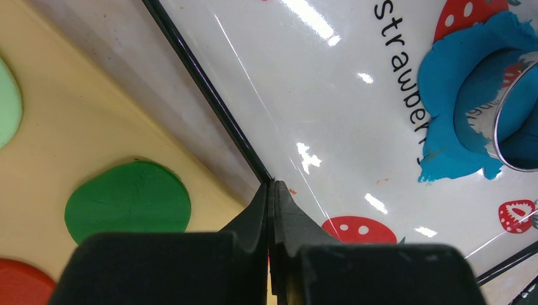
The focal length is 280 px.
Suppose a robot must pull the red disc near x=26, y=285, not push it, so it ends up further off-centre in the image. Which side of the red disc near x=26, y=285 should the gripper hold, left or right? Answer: left
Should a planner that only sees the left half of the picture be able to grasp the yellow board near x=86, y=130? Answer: yes
